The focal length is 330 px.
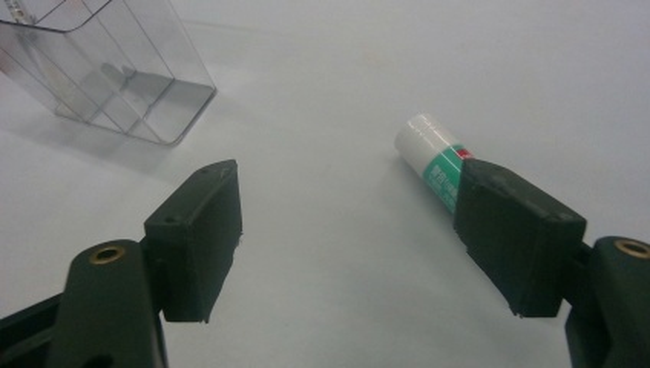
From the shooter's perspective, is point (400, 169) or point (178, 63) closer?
point (400, 169)

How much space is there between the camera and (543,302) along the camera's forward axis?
0.07 m

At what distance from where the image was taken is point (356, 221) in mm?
173

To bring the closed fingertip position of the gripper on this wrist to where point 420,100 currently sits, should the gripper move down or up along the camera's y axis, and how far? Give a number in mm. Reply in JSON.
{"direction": "up", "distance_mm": 60}

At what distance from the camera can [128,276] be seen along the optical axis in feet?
0.20

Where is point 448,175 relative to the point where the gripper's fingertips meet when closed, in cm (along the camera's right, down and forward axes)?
(4.8, -1.0, 4.1)

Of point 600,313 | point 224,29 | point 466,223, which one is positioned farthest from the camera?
point 224,29

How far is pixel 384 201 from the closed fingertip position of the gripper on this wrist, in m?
0.07

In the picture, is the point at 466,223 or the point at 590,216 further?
the point at 590,216

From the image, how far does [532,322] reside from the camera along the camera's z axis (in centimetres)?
13.8

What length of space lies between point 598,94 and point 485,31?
0.278 ft

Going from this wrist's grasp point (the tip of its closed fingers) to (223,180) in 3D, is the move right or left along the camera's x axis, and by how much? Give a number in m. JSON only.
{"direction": "left", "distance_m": 0.035}

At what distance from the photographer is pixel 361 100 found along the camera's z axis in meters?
0.22

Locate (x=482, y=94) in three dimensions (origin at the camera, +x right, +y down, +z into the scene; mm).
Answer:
(99, -56, 208)

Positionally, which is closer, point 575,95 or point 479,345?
point 479,345

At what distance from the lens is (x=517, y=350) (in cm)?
13.3

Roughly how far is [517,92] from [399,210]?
4.36 inches

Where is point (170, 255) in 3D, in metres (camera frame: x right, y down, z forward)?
(-0.031, 0.015, 0.068)

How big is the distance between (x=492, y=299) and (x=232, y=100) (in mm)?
200

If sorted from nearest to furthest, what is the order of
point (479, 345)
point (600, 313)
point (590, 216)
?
1. point (600, 313)
2. point (479, 345)
3. point (590, 216)

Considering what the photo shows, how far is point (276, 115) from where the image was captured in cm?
22.3

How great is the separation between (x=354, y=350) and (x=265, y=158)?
118 millimetres

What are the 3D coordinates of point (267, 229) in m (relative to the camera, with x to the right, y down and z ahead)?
(-0.031, 0.024, 0.179)

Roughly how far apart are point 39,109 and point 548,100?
369mm

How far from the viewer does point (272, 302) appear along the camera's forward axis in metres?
0.16

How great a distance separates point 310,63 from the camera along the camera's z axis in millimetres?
247

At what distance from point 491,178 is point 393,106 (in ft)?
0.44
